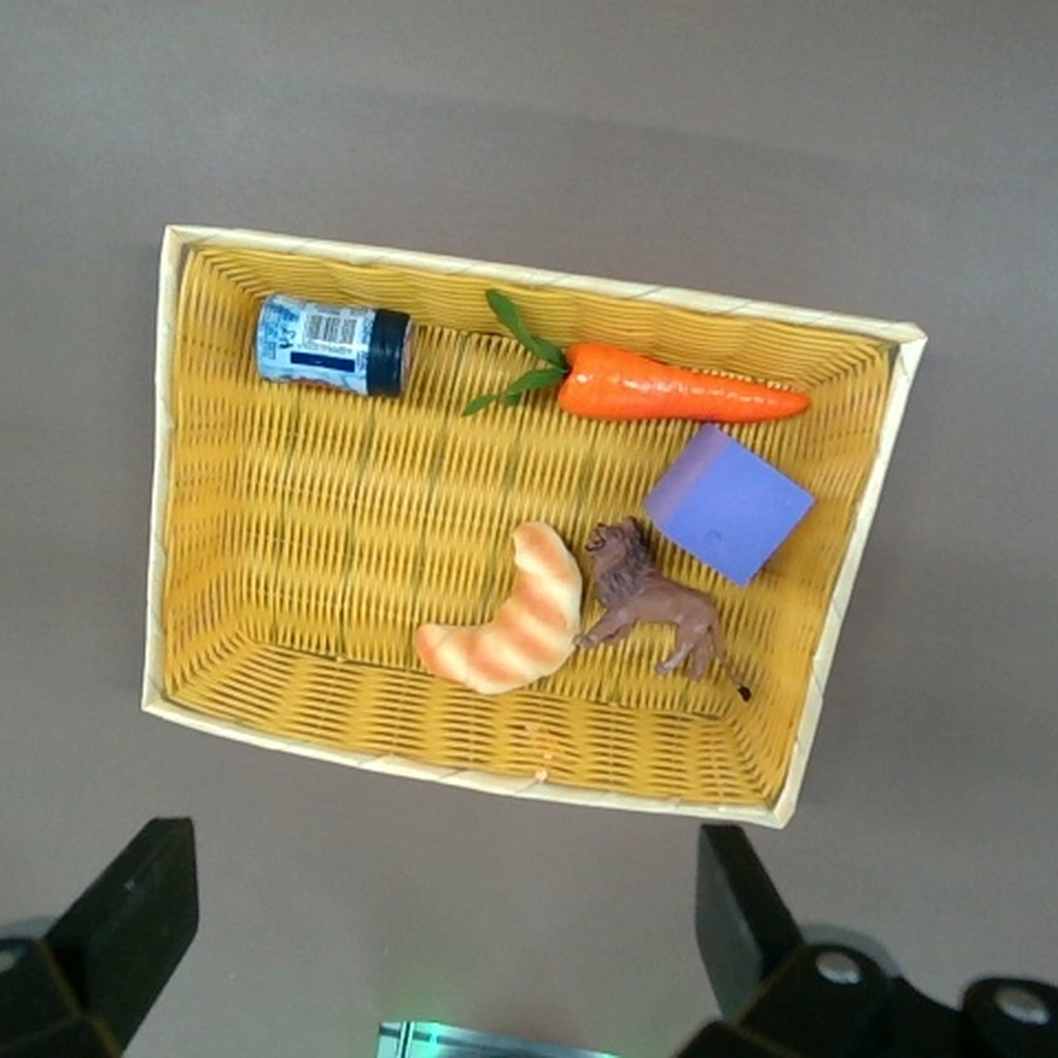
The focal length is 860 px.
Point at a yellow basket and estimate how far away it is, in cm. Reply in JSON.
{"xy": [210, 640], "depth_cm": 53.1}
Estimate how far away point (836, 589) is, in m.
0.458
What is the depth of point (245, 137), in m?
0.478
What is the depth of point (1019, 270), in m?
0.477
